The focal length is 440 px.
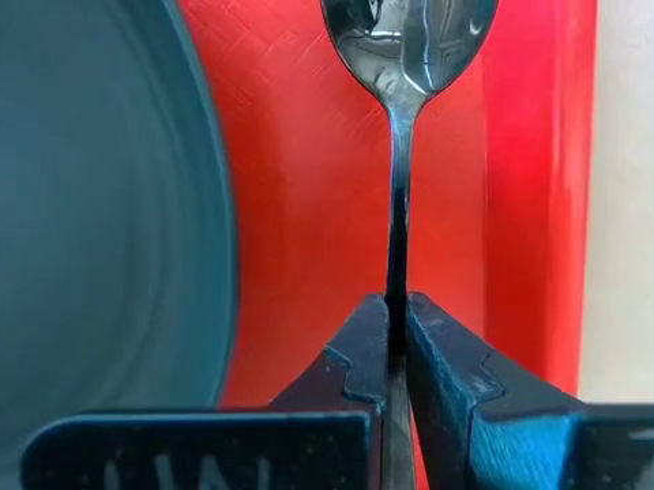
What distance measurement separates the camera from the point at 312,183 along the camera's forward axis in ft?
0.496

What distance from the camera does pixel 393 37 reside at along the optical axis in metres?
0.092

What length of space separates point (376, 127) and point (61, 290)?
12.1 cm

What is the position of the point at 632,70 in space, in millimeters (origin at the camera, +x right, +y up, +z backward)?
(103, 59, -141)

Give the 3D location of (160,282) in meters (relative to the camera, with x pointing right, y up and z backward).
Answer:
(-0.058, -0.013, -0.160)

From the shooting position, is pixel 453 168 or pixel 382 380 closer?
pixel 382 380

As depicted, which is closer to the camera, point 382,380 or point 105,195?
point 382,380

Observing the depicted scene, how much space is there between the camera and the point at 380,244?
0.153 m

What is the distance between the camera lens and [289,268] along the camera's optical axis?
0.159 meters

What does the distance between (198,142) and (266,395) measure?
0.097 metres

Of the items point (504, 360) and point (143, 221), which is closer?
point (504, 360)

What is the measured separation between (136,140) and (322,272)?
0.248 feet

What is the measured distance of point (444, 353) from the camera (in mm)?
73

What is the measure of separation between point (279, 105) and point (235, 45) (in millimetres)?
23

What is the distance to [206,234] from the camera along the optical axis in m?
0.157

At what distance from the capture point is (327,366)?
7.0 centimetres

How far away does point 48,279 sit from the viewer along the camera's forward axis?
0.524 ft
